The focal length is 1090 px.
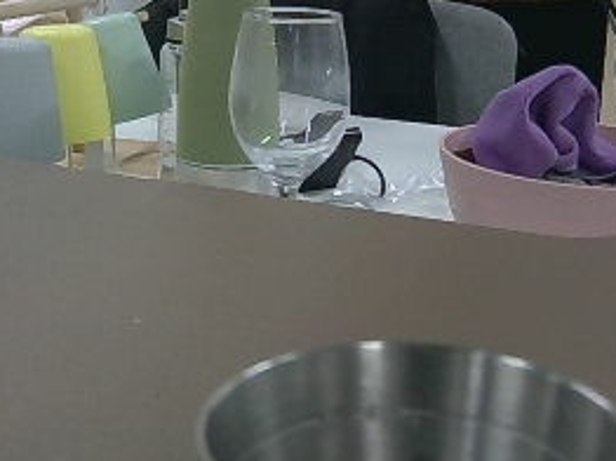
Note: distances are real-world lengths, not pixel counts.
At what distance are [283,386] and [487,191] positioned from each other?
49.5 cm

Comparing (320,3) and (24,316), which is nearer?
(24,316)

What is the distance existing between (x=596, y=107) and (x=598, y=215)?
14.3 centimetres

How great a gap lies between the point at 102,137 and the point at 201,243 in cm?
32.8

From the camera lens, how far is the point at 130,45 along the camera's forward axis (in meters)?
0.866

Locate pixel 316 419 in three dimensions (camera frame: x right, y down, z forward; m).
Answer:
(0.002, 0.037, 0.222)

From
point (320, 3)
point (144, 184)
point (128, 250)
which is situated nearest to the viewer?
point (128, 250)

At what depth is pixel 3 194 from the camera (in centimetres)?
59.4

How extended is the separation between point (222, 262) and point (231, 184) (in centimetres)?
23.2

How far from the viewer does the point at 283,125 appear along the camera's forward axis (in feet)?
2.158

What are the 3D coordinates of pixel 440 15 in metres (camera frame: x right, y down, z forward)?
(0.169, -0.274, 1.377)

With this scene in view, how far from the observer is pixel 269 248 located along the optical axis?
0.523 m

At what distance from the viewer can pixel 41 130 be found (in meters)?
0.746

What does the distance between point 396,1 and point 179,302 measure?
0.963 m

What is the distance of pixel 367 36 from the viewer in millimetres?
1346

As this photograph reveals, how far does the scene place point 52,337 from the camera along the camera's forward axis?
1.383 ft

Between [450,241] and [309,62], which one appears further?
[309,62]

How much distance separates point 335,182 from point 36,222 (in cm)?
44.9

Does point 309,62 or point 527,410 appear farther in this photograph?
point 309,62

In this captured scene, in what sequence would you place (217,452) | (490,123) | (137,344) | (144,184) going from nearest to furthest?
(217,452) < (137,344) < (144,184) < (490,123)

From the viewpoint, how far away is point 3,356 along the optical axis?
40.5 cm

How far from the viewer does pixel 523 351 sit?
0.421m

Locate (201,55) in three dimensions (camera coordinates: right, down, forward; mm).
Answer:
(-71, -115, 714)
